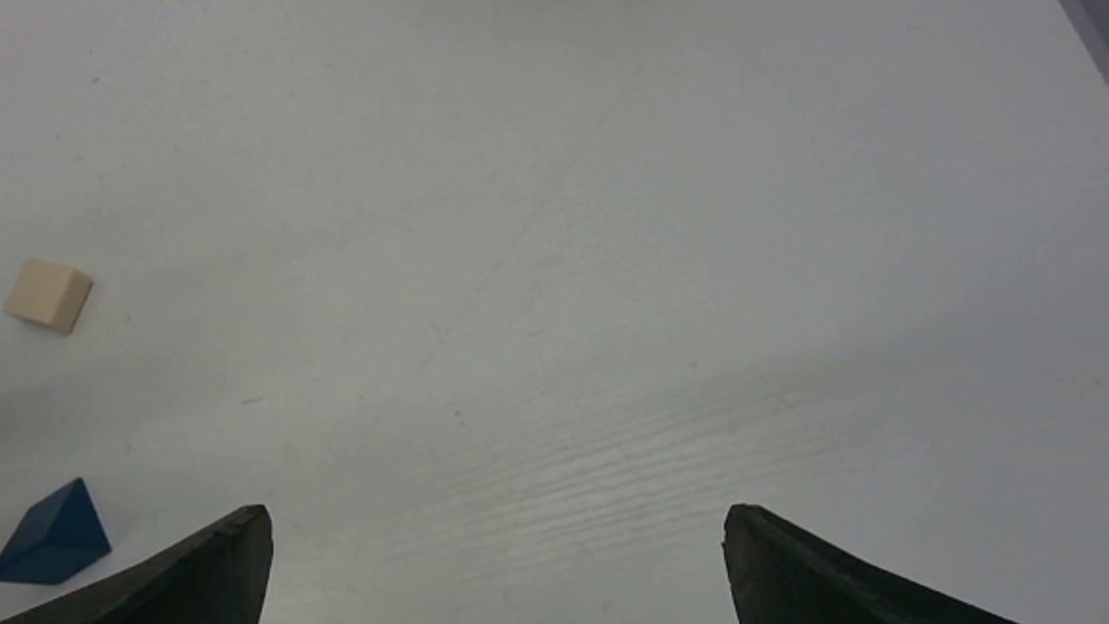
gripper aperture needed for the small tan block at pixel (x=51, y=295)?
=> ~3.5 cm
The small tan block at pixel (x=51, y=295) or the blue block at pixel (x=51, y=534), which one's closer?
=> The blue block
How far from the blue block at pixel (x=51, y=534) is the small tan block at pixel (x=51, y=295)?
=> ~12.0 cm
